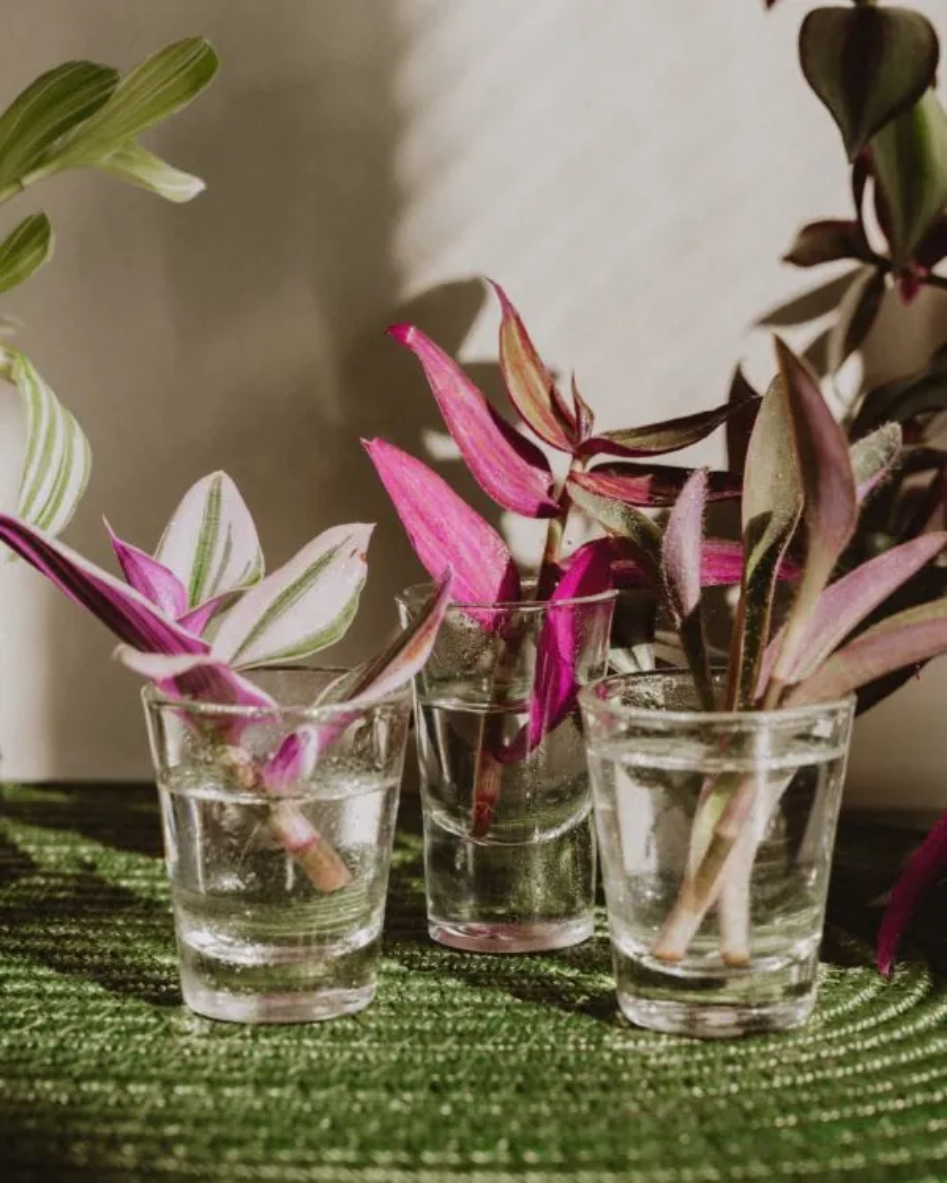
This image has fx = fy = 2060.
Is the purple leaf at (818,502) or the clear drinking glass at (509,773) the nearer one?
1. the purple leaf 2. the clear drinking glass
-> 1.
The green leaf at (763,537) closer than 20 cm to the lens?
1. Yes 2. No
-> 2.
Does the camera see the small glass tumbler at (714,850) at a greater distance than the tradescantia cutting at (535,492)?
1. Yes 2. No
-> 2.
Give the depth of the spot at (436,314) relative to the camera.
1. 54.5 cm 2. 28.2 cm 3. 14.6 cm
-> 1.
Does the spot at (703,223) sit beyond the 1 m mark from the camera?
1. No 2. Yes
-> 1.
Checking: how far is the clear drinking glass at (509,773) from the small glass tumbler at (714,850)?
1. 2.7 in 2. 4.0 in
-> 1.
